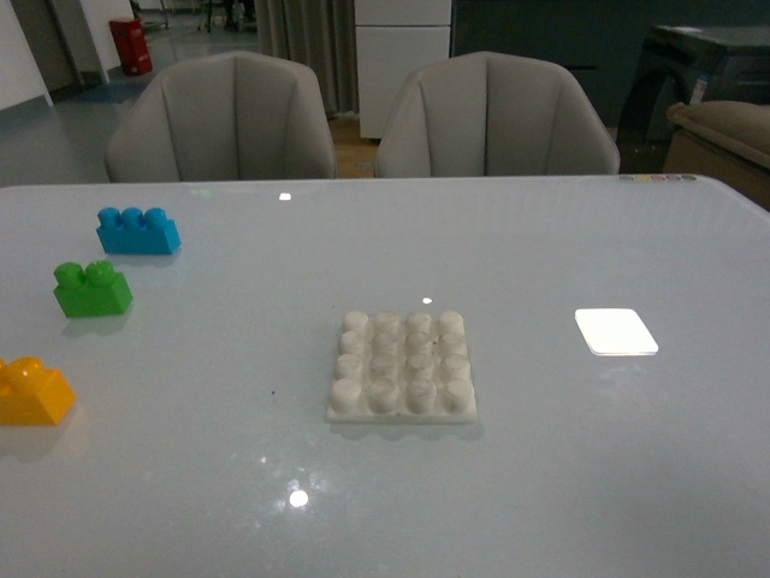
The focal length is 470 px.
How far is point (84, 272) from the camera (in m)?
0.507
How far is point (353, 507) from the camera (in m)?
0.341
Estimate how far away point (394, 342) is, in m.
0.451
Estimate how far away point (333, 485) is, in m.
0.353
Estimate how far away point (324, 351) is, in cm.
48.4
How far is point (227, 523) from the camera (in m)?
0.335
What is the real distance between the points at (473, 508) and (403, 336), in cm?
16.6
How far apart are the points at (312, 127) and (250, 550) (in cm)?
81.0
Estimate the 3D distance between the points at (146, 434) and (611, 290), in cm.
55.0
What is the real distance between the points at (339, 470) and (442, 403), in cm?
10.0
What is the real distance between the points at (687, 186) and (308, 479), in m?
0.807
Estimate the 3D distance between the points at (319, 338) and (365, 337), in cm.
6.7
